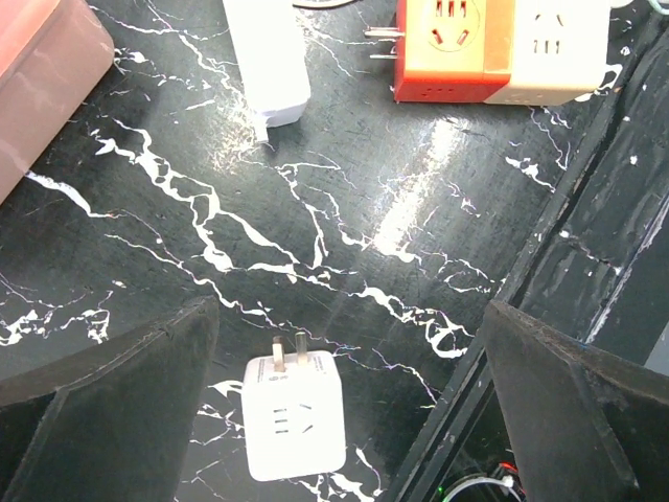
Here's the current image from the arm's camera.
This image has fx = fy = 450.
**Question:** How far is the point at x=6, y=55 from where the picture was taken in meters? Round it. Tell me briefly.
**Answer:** Roughly 0.17 m from the viewpoint.

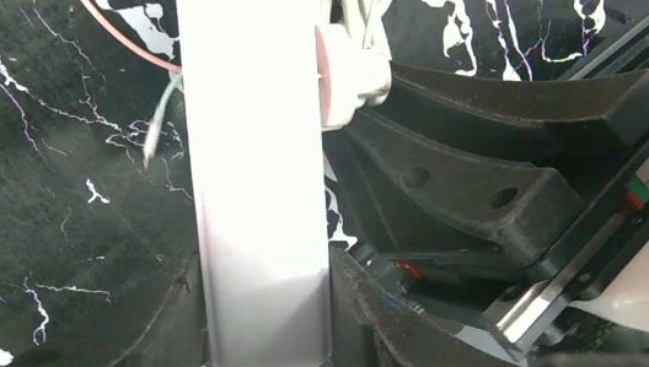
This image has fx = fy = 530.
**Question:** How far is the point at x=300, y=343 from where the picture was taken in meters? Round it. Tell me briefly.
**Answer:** Roughly 0.13 m from the viewpoint.

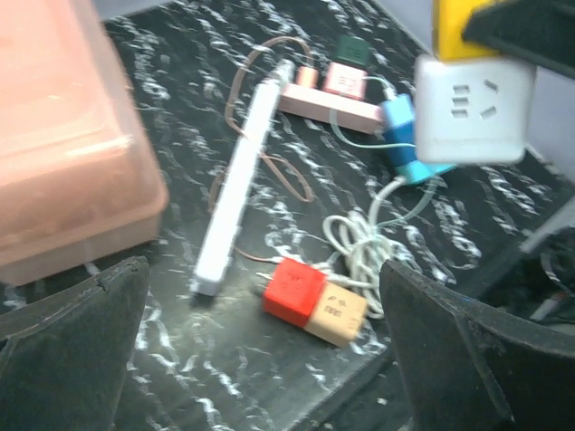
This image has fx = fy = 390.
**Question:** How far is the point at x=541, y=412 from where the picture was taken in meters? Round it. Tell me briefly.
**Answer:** Roughly 0.06 m from the viewpoint.

